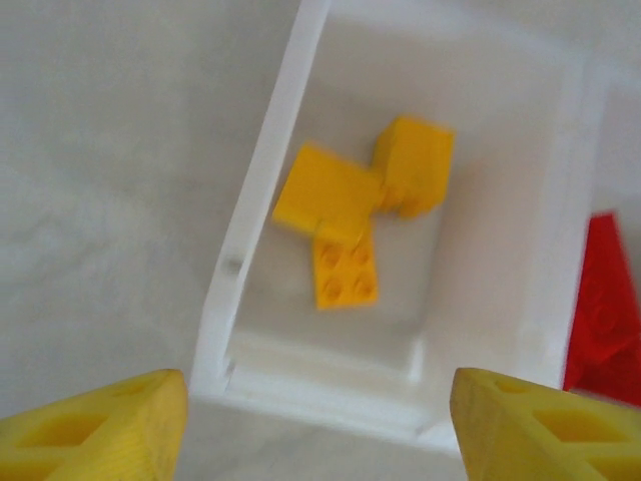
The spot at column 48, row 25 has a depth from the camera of 199 millimetres.
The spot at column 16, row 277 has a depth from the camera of 183 millimetres.
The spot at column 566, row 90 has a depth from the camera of 161 millimetres.
